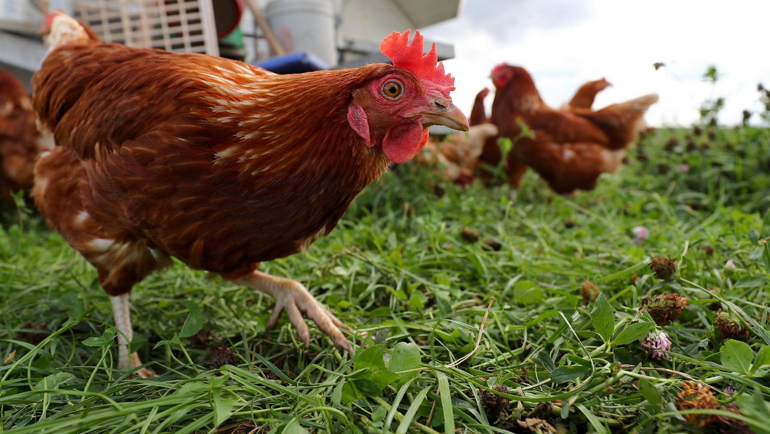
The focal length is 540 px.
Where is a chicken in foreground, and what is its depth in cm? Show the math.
Position in the image: (218, 157)
Opposite edges: (36, 176), (467, 126)
Apparent span = sqrt((467 - 36)^2 + (176 - 126)^2) = 434 px
True span ≈ 36.0 cm
Depth = focal length * true span / apparent span = 540 * 36.0 / 434 = 44.8 cm
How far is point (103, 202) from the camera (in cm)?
48.5
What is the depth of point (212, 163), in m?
0.44
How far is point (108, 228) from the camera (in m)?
0.49
